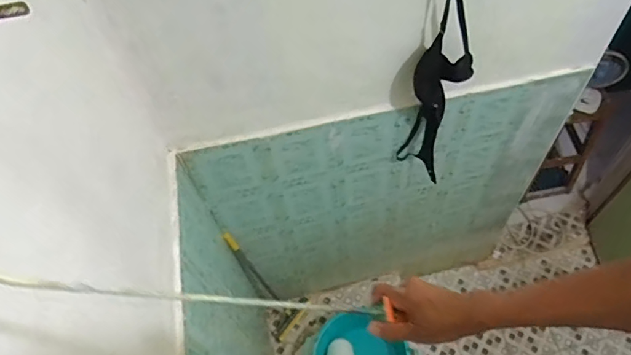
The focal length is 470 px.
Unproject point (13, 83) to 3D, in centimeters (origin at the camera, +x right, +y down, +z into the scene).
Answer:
(-36.0, -11.4, 63.0)

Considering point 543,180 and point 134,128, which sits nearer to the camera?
point 134,128

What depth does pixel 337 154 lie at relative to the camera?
4.651ft

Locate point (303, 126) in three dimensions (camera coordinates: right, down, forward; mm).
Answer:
(-25, -137, 1288)

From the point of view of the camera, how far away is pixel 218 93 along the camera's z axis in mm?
1143

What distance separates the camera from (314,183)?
1539 mm

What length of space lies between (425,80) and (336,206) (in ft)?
2.054

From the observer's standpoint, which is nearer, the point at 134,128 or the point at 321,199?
the point at 134,128

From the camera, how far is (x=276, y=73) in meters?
1.120

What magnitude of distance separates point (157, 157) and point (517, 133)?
1.118 m

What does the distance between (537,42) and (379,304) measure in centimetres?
114.6

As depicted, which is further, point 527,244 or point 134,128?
point 527,244

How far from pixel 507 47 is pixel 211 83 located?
2.739ft

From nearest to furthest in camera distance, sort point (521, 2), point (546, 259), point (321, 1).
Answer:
point (321, 1) < point (521, 2) < point (546, 259)

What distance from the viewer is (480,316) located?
0.489 metres

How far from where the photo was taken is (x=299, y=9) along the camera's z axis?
1.014 m

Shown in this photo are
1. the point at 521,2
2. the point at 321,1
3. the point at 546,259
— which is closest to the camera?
the point at 321,1

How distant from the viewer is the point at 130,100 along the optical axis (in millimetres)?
1085

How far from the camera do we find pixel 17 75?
642 millimetres

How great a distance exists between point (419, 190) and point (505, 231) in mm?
1147

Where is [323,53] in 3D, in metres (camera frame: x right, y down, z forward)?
(0.024, -0.288, 1.110)

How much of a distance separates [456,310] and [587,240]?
2467 mm

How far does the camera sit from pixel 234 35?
3.363 ft
